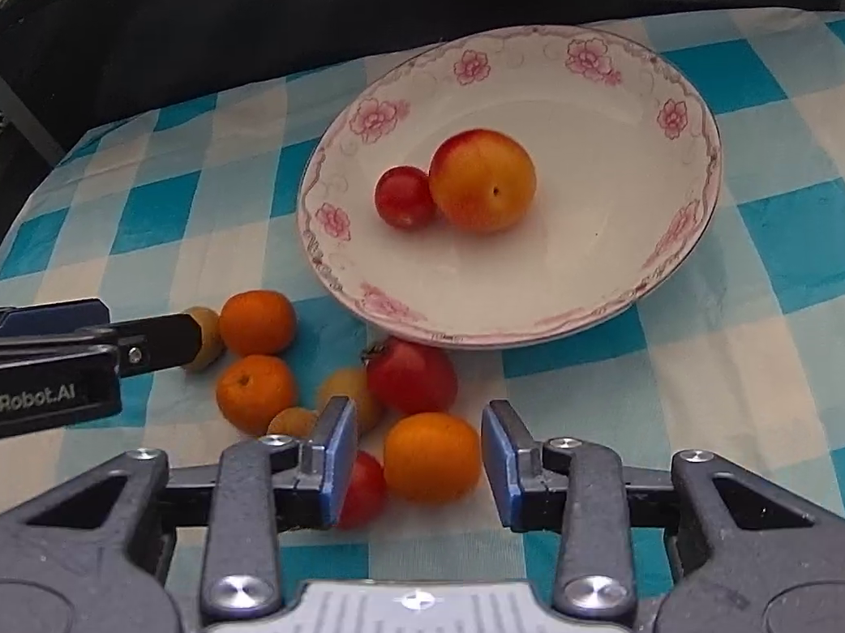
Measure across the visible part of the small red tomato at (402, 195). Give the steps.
Actual size ~ 2.9 cm
Endpoints: (395, 168), (412, 231)
Size in the image = sqrt((412 - 395)**2 + (231 - 168)**2) = 65 px
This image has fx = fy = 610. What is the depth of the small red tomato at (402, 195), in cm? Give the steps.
Distance from the camera = focal length * actual size / size in the image = 610 * 2.9 / 65 = 27.2 cm
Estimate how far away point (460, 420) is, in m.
0.201
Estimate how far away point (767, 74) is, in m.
0.266
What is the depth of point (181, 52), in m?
0.371
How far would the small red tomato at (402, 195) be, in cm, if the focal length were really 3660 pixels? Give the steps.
Distance from the camera = focal length * actual size / size in the image = 3660 * 2.9 / 65 = 163.3 cm
